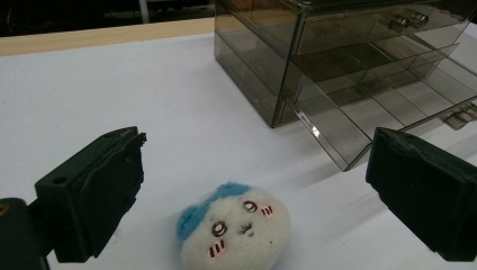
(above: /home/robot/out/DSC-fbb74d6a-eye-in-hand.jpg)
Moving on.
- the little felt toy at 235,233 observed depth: 12.3 cm
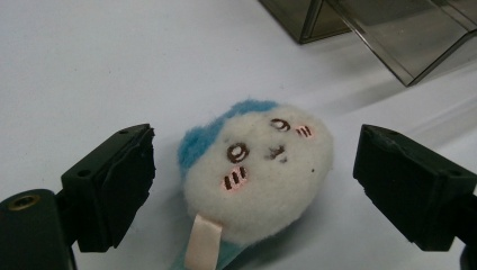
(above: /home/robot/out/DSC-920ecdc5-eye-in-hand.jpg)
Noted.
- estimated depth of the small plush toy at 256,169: 8.5 cm
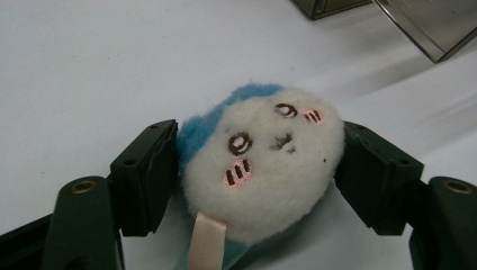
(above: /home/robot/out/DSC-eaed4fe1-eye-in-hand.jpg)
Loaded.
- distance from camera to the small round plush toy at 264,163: 8.1 cm
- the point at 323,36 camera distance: 15.1 cm
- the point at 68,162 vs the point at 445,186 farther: the point at 68,162
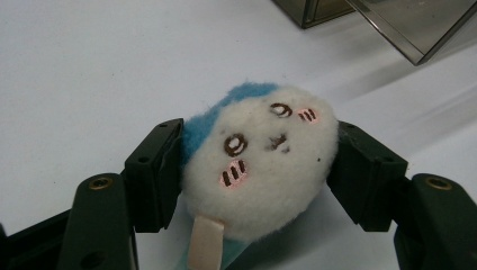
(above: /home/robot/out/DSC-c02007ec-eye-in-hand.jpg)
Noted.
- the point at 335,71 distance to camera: 14.6 cm
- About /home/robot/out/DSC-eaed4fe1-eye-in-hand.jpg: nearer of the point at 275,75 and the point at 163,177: the point at 163,177
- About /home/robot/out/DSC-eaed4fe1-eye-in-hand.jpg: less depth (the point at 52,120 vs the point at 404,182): the point at 404,182
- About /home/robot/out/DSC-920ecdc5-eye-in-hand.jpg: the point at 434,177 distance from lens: 6.3 cm
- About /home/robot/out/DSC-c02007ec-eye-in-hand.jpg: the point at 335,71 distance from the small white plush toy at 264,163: 9.8 cm
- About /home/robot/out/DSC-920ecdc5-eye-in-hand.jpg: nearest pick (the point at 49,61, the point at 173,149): the point at 173,149
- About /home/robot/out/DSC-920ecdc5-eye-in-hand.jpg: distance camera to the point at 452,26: 9.3 cm
